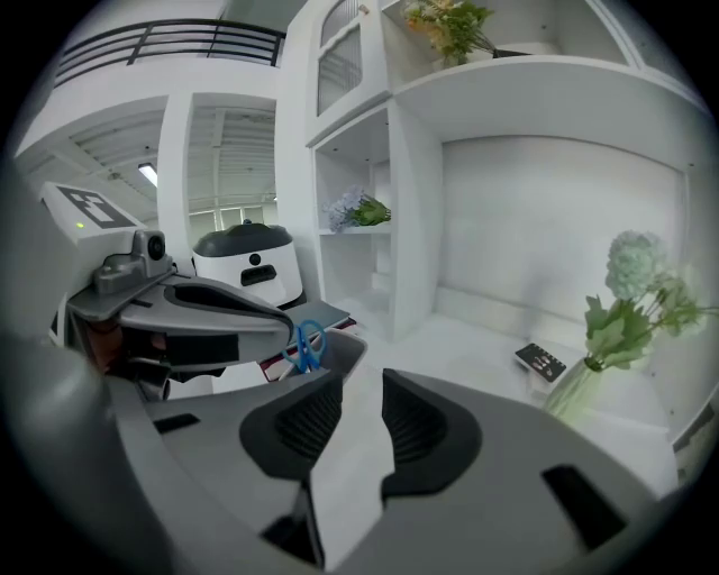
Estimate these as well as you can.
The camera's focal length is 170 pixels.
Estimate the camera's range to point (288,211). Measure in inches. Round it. Approximately 46 inches
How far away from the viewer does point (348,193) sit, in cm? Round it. Approximately 39 centimetres
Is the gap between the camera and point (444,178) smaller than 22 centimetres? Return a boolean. False
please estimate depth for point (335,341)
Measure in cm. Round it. Approximately 28 centimetres
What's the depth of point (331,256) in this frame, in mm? Approximately 519 millimetres
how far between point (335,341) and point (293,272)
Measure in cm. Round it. Approximately 69 centimetres
